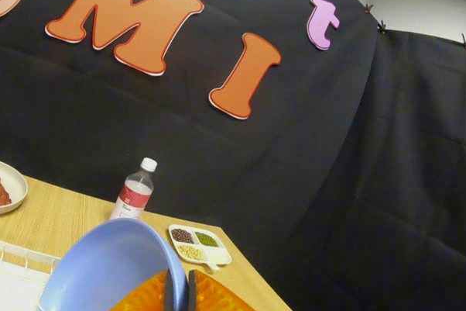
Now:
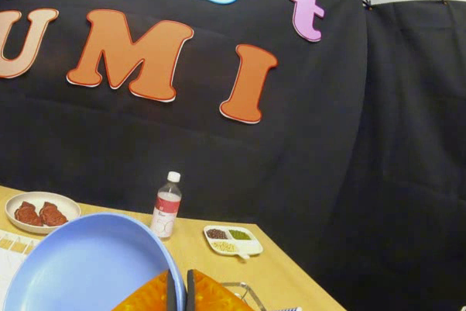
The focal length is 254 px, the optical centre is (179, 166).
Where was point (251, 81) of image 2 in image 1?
[249, 73]
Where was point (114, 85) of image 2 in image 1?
[97, 45]
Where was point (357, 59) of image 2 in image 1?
[358, 76]
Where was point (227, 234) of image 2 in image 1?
[193, 237]
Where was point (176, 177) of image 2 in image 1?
[151, 165]
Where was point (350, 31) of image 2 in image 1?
[358, 48]
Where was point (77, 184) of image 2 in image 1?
[28, 155]
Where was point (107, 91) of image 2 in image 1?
[88, 51]
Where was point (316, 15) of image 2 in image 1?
[331, 25]
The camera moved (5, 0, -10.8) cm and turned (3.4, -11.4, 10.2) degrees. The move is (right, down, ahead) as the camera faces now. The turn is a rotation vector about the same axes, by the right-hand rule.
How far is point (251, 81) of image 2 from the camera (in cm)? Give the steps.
In image 1: (249, 73)
Lens distortion: too large to triangulate
Depth by eye ≈ 76.3 cm
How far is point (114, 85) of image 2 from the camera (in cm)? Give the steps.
In image 1: (97, 45)
Lens distortion: too large to triangulate
Depth by eye ≈ 71.5 cm
